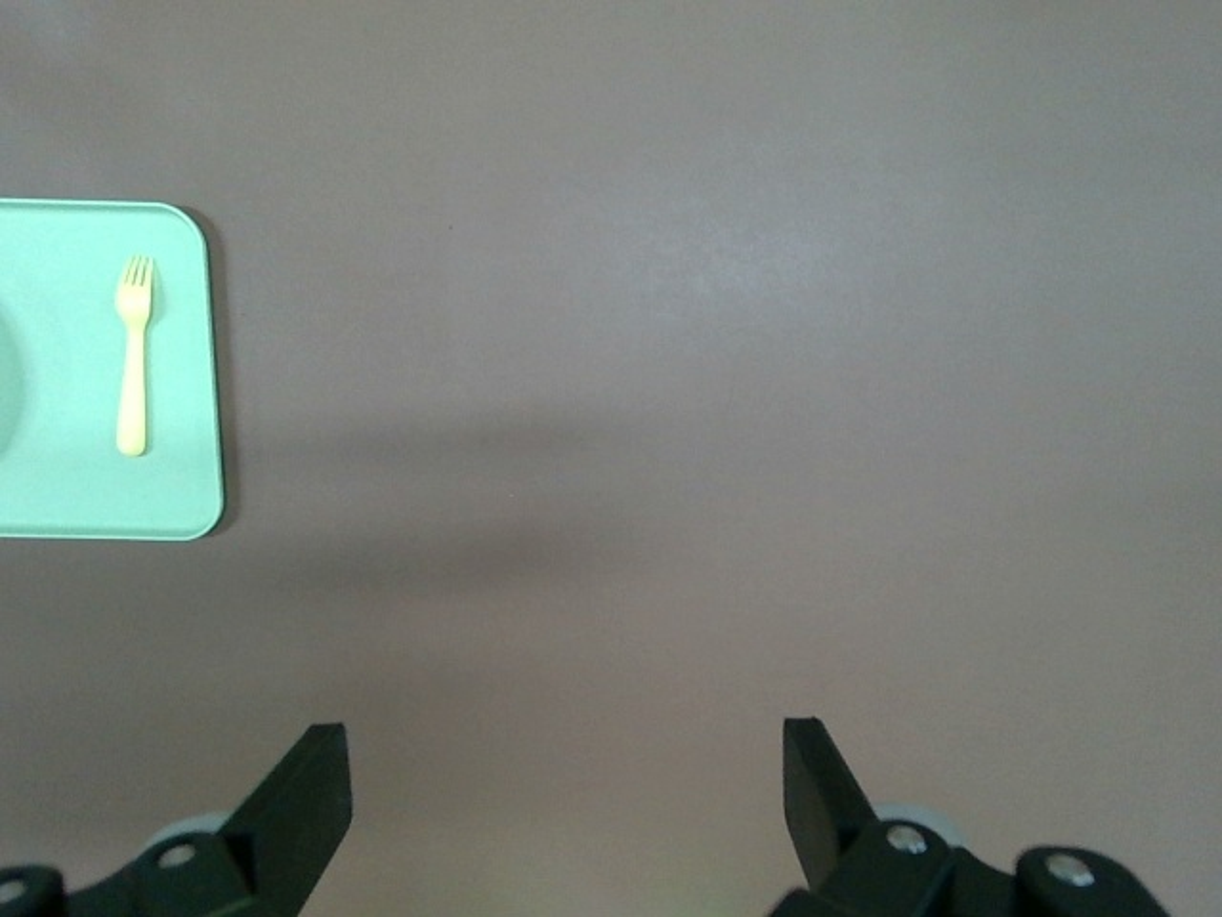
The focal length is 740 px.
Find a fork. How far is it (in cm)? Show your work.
Pixel: (132, 352)
Edges: (126, 455), (136, 257)
Apparent span = sqrt((136 - 126)^2 + (455 - 257)^2) = 198 px
Real span: about 15.6 cm
Distance = focal length * real span / apparent span = 740 * 15.6 / 198 = 58.3 cm
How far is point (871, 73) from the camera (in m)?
0.549
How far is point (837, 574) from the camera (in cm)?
61.6
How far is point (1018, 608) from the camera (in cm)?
62.1
